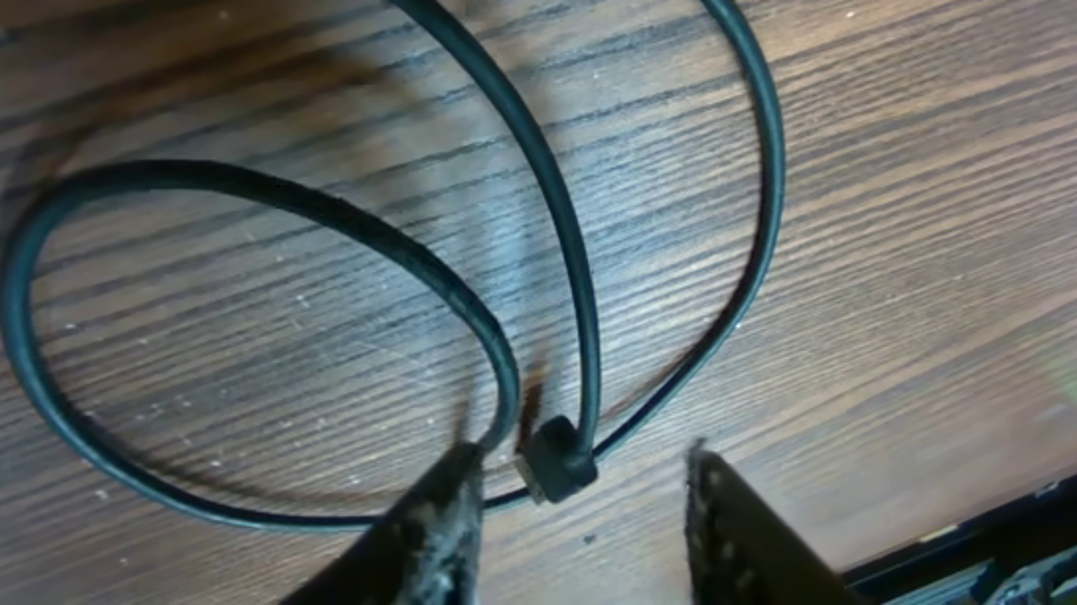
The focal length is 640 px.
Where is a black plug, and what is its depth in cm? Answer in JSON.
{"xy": [555, 464], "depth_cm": 13.7}
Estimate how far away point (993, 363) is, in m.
0.205
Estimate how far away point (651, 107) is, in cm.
9.8
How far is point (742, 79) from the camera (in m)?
0.099
